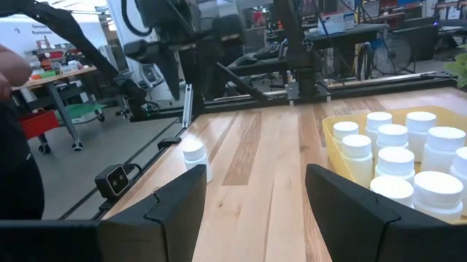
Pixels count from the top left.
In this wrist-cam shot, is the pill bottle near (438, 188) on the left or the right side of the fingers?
Should be right.
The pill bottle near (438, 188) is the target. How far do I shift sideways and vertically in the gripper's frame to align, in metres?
Move the gripper 0.175 metres right and 0.068 metres down.
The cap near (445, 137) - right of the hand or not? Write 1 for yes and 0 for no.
1
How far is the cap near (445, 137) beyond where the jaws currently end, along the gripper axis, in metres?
Around 0.169 metres forward.
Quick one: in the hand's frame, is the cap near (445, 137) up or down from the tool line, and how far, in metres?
The gripper's vertical error to the cap near (445, 137), expressed in its own frame, is 0.050 metres down.
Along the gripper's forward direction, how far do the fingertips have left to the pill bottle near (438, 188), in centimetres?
The pill bottle near (438, 188): 8.7 centimetres.
